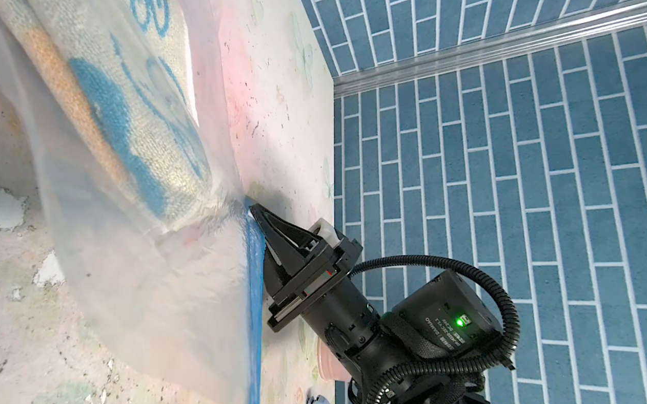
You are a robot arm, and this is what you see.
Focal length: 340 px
Operator: what is distance of pixel (9,220) to the camera
1: 0.22 meters 2: 0.13 meters
Robot: 2
Operator: Could you check if pixel (362,232) is closer to the camera than 1.5 meters?
1: Yes 2: No
Robot: 1
Operator: From this vantage point, how far off is pixel (175,383)?
1: 0.45 meters 2: 0.11 meters 3: 0.23 meters
Robot: 3
Operator: From where the camera stands, is pixel (630,357) or pixel (396,161) closer?
1: pixel (630,357) 2: pixel (396,161)
Robot: 1
Operator: I'm trying to tell which is farther from the camera, pixel (635,112) or pixel (347,293).
1: pixel (635,112) 2: pixel (347,293)
Robot: 1
Operator: I want to know how far pixel (9,220) is from pixel (630,357).
1: 0.40 meters 2: 0.81 meters
Robot: 2
Operator: How far does pixel (396,161) sit from pixel (347,293)?
1: 0.53 meters 2: 2.09 meters 3: 1.06 meters
Robot: 1
